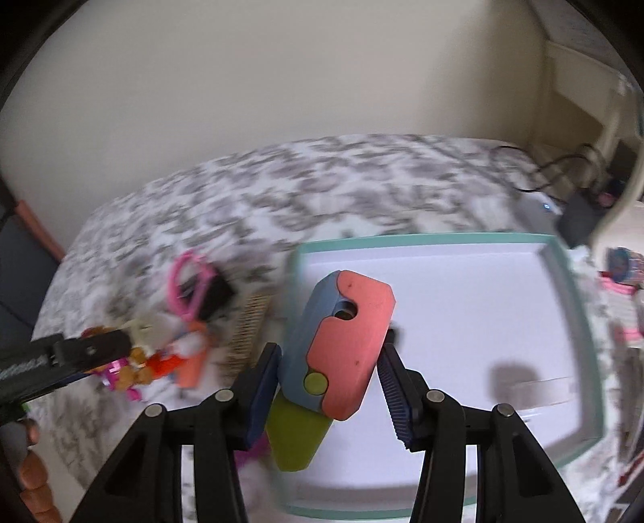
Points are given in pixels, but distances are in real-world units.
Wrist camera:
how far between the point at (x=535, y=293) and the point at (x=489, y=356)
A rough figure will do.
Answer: 4 inches
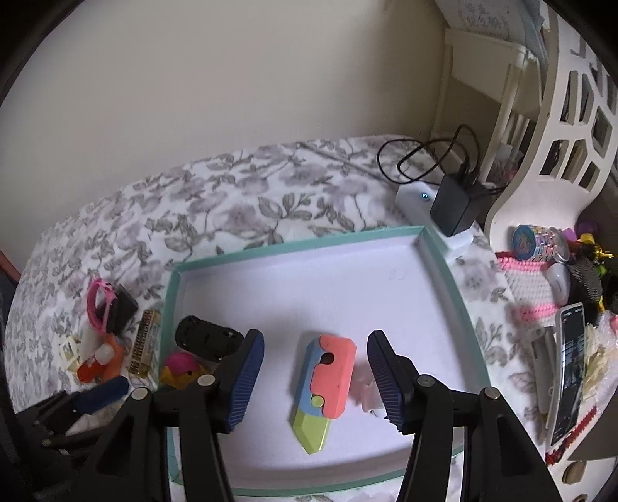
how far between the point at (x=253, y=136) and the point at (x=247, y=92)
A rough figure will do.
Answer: 4 inches
